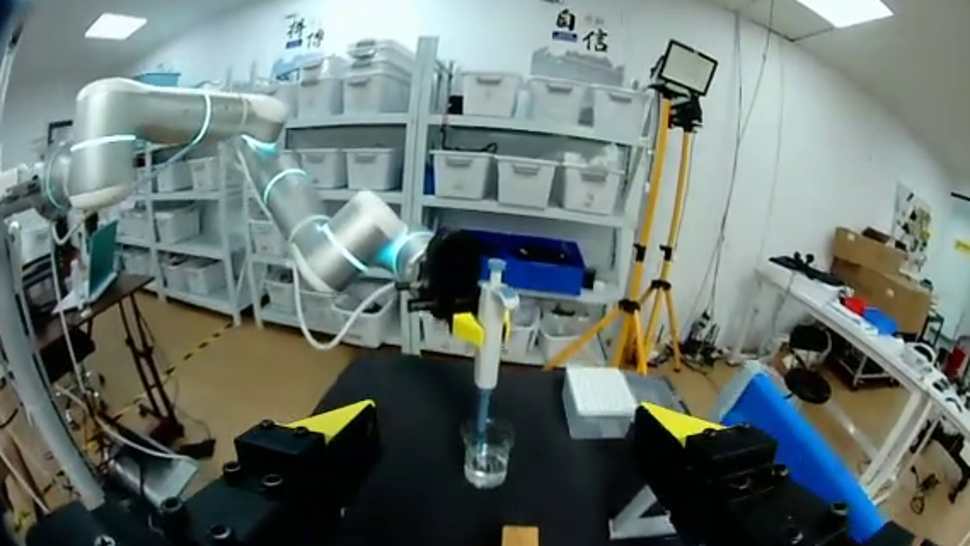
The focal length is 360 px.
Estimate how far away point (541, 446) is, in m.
0.528
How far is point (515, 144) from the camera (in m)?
2.028
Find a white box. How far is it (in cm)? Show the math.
Position in the image: (525, 180)
Edges: (498, 178), (552, 184)
Apparent span = sqrt((552 - 498)^2 + (184 - 178)^2) = 54 px
Physical span: about 25.5 cm
Distance = focal length * physical span / apparent span = 360 * 25.5 / 54 = 170.0 cm
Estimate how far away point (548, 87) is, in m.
1.567
